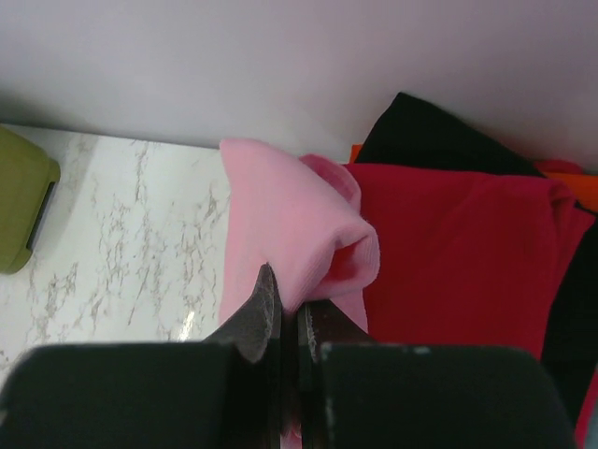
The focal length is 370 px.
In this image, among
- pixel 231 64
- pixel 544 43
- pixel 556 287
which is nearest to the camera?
pixel 544 43

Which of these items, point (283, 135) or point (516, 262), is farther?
point (283, 135)

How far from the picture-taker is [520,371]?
0.106ft

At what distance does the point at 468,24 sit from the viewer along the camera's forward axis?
212mm

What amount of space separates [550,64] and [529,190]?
7.8 centimetres

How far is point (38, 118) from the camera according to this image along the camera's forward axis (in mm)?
687

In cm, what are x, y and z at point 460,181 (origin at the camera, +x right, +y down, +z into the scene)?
(11.2, -3.1, 25.1)

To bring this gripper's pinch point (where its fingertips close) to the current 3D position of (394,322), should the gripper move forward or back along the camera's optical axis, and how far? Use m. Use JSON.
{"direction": "forward", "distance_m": 0.095}

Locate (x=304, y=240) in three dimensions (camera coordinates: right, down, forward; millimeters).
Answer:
(2, 5, 112)

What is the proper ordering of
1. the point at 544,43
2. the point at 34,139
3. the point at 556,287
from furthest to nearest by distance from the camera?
the point at 34,139
the point at 556,287
the point at 544,43

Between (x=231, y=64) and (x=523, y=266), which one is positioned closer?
(x=523, y=266)

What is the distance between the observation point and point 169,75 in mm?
378

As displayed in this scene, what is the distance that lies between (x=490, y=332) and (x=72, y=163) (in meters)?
0.71

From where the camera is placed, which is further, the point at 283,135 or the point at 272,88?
the point at 283,135

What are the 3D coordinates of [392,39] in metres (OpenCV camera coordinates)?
(0.064, -0.123, 0.241)

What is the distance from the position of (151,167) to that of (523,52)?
1.678 ft

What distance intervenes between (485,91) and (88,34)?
0.36 meters

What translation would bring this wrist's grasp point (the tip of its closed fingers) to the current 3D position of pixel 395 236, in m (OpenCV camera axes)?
(0.071, -0.013, 0.107)

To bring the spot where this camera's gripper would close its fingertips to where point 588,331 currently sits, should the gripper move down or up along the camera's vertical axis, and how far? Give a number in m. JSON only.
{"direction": "down", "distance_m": 0.051}

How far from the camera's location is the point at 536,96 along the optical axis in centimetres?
25.1

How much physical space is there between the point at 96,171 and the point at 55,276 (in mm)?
186

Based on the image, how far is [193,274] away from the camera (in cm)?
48.3

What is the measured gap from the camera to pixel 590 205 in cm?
26.6

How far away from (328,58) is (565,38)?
150 millimetres

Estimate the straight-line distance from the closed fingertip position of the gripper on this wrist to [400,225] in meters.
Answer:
0.13

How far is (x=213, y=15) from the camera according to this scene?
0.885 ft

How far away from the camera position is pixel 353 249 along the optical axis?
0.11 m
